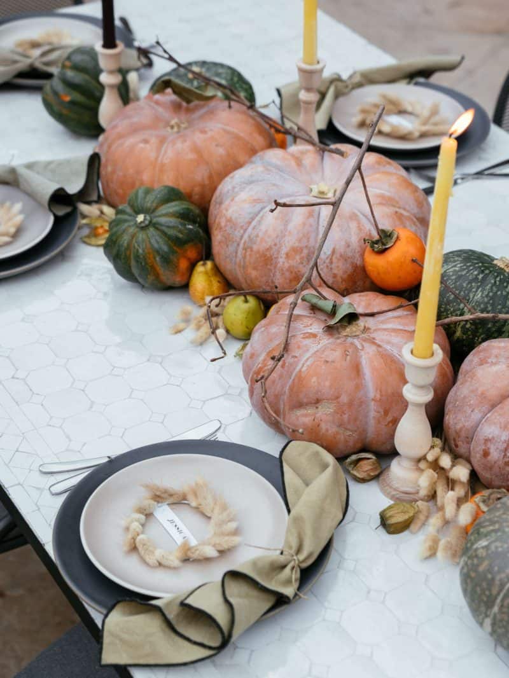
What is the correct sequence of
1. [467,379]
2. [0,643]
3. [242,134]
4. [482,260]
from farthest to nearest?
[0,643]
[242,134]
[482,260]
[467,379]

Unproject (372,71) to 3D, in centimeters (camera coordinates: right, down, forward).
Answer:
(29, -66, 215)

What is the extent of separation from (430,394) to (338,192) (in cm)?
50

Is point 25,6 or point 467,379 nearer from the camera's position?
point 467,379

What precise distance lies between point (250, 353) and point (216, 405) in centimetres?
12

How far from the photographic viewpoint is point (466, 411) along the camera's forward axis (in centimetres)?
115

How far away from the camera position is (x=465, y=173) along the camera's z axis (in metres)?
1.92

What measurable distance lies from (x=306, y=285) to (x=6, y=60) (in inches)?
47.1

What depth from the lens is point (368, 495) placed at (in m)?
1.20

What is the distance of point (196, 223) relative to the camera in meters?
1.59

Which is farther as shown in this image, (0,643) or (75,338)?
(0,643)

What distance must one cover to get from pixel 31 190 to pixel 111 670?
3.10 ft

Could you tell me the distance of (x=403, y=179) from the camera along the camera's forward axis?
152 centimetres

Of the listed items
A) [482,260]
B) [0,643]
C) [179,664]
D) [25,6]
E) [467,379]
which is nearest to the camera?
[179,664]

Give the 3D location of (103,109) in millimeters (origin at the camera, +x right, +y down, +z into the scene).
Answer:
(-338, -514, 1956)

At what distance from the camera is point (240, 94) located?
1917 mm

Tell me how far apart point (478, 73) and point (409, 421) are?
12.6 ft

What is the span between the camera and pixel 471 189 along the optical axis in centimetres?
188

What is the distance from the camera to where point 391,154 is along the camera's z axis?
193 centimetres

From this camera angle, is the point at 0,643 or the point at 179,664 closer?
the point at 179,664

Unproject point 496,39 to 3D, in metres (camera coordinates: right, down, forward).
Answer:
(1.36, -1.69, 4.92)

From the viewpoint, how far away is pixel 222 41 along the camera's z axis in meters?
2.47

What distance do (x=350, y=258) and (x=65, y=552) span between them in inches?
25.8
